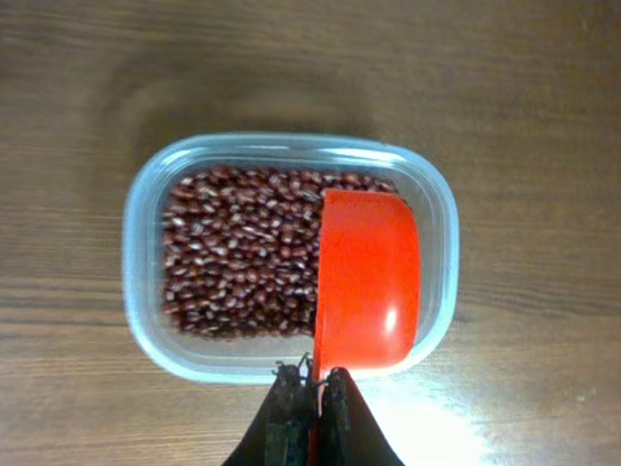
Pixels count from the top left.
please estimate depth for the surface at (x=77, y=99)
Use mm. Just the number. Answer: 253
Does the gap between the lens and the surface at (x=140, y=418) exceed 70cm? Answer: no
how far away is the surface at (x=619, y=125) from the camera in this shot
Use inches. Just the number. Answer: 12.3
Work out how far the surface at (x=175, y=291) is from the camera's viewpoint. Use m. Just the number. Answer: 0.216
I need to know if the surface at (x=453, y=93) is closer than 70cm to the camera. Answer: yes
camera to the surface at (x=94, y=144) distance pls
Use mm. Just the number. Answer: 255
